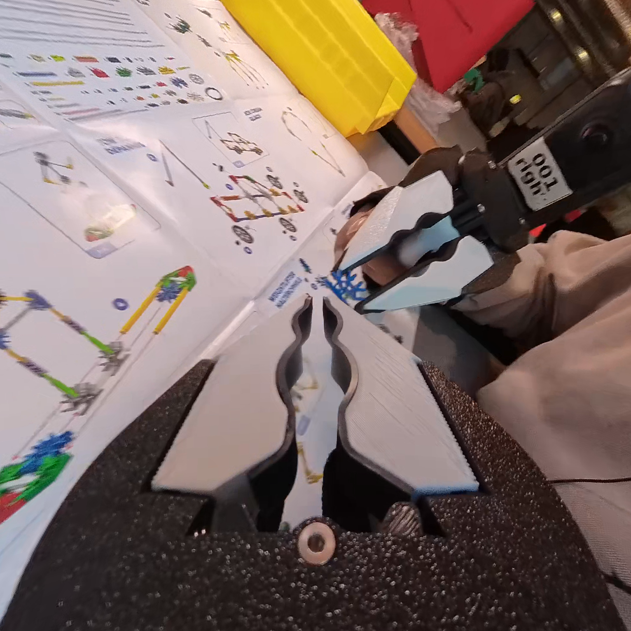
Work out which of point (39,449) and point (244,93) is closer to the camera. point (39,449)
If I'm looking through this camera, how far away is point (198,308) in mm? 200 mm
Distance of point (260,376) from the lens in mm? 91 mm
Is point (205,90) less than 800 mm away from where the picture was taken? yes
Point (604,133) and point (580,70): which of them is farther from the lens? point (580,70)
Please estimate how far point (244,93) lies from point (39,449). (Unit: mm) 388 mm
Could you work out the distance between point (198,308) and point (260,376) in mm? 124 mm
